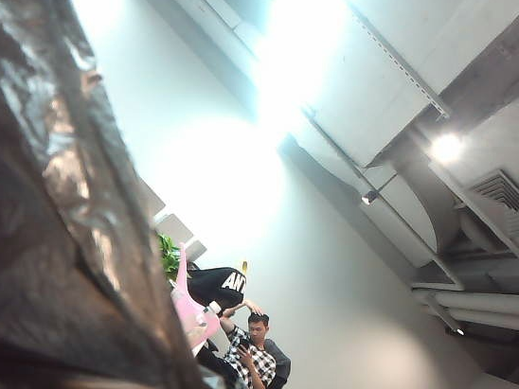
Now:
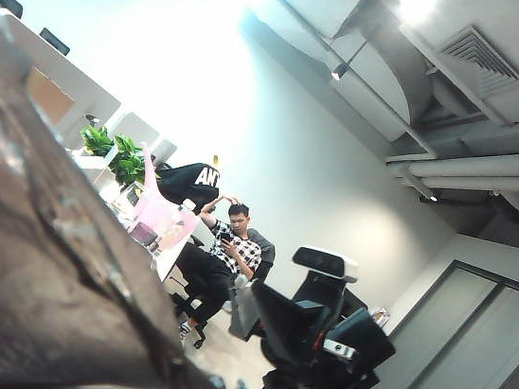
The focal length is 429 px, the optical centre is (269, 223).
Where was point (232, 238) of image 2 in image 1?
[249, 346]
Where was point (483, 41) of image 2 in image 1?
[511, 184]
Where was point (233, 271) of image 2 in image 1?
[244, 382]
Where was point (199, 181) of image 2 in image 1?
[226, 285]
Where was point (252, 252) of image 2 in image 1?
[266, 364]
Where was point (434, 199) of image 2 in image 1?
[460, 332]
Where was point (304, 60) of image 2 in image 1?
[337, 182]
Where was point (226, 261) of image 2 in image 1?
[239, 371]
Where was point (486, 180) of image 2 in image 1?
[516, 319]
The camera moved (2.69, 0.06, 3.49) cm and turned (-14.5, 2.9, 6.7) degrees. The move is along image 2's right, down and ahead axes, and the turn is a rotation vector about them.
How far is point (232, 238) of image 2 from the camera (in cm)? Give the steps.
Match in image 1: (249, 346)
Lens distortion: small
Without the rotation = (249, 346) rotated by (14.5, -2.9, -6.7) degrees = (236, 237)
Disparity in x = 236 - 232 = 4 px, too small to triangulate
Depth ≈ 394.8 cm
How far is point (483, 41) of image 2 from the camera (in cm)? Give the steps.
Match in image 1: (511, 184)
Lens distortion: small
Without the rotation = (511, 184) rotated by (14.5, -2.9, -6.7) degrees = (485, 44)
Disparity in y = 44 - 41 = 3 px, too small to triangulate
Depth ≈ 329.2 cm
